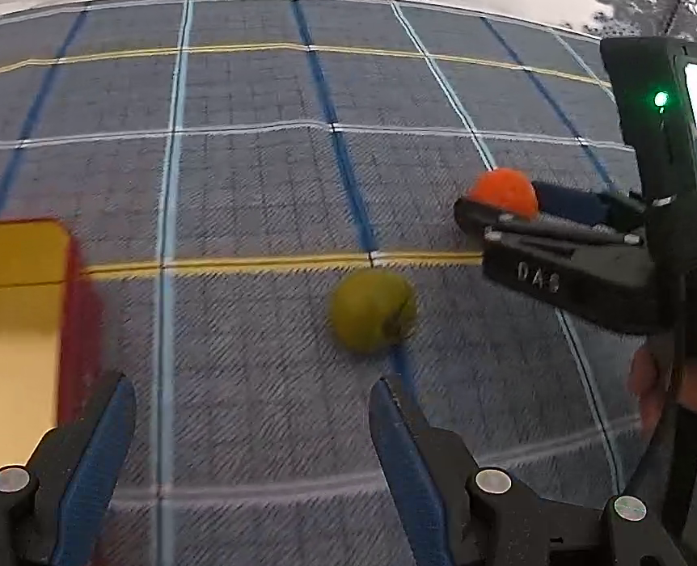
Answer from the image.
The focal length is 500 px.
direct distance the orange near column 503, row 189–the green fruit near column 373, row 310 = 11.3 cm
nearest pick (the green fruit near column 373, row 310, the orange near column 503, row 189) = the green fruit
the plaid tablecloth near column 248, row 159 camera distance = 28.2 cm
